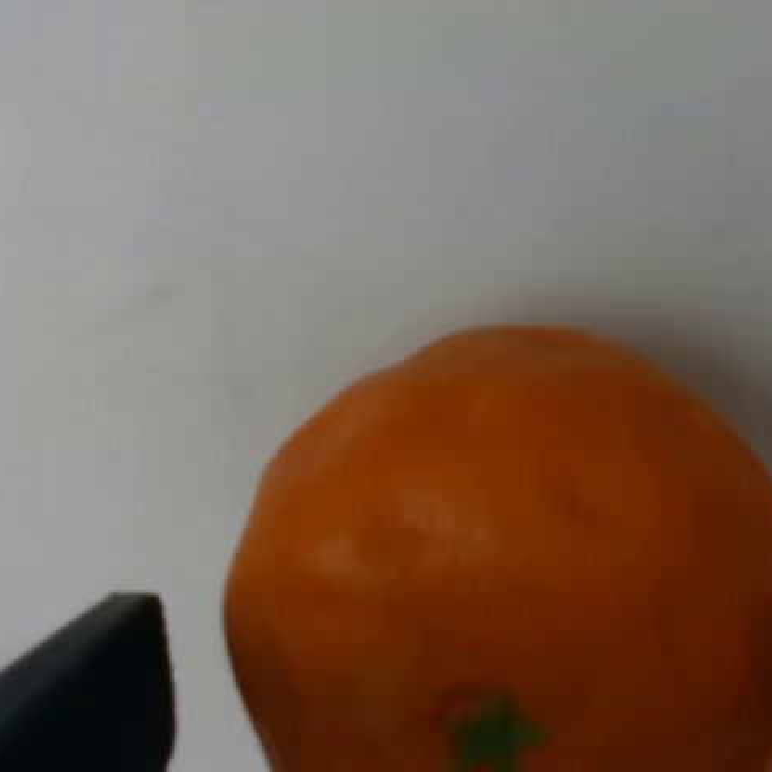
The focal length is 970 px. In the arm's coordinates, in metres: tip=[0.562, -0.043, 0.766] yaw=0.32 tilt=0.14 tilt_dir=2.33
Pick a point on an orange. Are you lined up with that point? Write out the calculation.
Orange: at (518, 562)
Where the gripper would land: (541, 642)
Offset right in the picture ≈ -0.002 m
Offset up in the picture ≈ 0.019 m
Picture right, in the arm's axes = (cos(yaw), sin(yaw)) = (cos(0.32), sin(0.32)) = (0.949, 0.315)
Picture up, in the arm's axes = (-sin(yaw), cos(yaw)) = (-0.315, 0.949)
Move = offset right × picture right + offset up × picture up = -0.002 × (0.949, 0.315) + 0.019 × (-0.315, 0.949) = (-0.008, 0.017) m
New position = tip + move = (0.562, -0.043) + (-0.008, 0.017) = (0.554, -0.026) m
Length of the move = √((-0.008)² + 0.017²) = 0.019 m
Lined up (within 0.02 m)? 0.019 < 0.02, so yes
